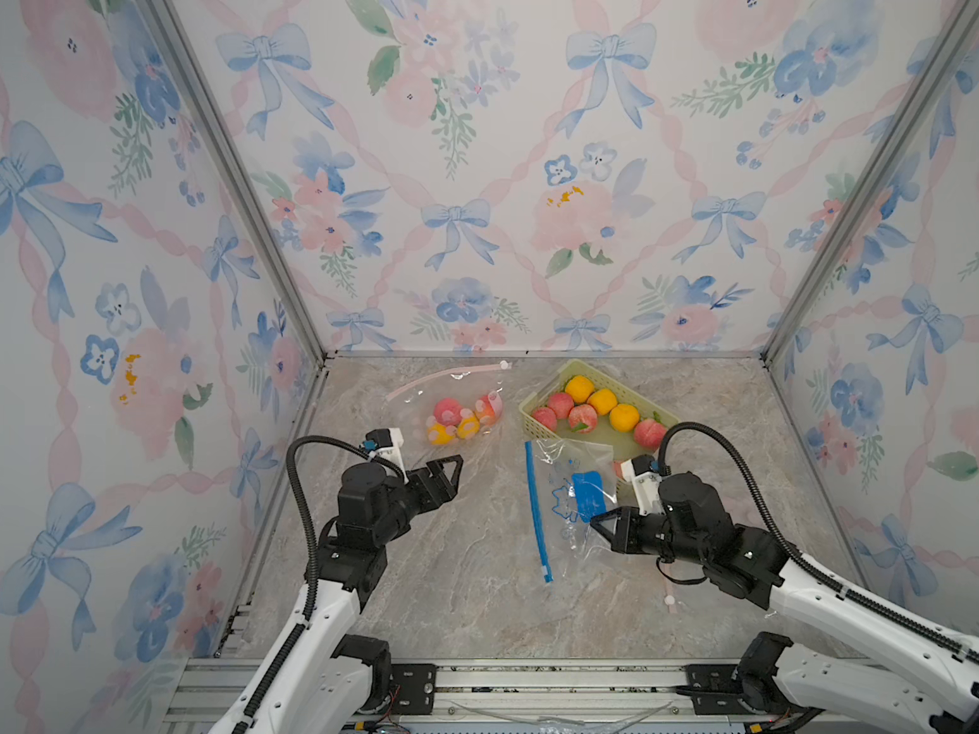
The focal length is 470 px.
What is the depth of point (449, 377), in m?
0.92
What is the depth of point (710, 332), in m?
1.21
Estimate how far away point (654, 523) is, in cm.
66.9
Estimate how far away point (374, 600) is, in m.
0.85
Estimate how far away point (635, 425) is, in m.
1.04
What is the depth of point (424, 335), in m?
1.21
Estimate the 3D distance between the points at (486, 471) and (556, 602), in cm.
30.4
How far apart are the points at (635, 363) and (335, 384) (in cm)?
75.8
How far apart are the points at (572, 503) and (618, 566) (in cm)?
21.4
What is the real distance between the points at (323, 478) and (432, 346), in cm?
43.4
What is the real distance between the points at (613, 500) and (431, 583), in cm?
37.5
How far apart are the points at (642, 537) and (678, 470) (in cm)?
38.1
